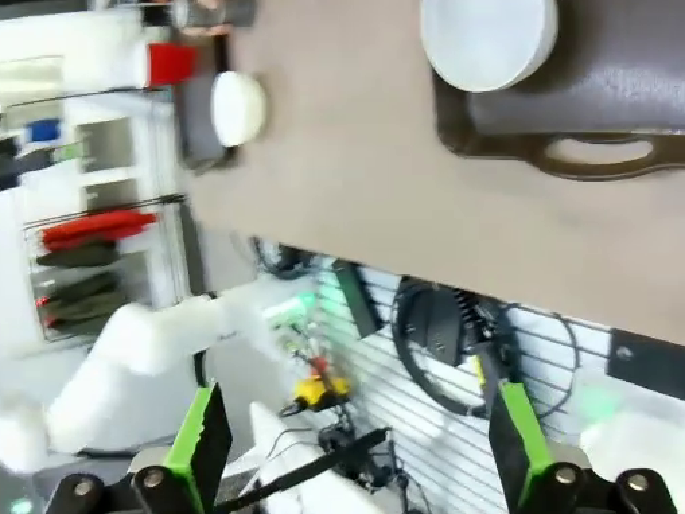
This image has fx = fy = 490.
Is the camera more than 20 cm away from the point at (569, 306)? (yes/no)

yes

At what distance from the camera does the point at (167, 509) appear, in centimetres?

8.7

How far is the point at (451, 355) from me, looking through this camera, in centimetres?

67.0

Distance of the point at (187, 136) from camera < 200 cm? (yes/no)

yes

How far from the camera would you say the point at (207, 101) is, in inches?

35.2

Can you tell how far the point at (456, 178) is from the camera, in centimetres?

43.1

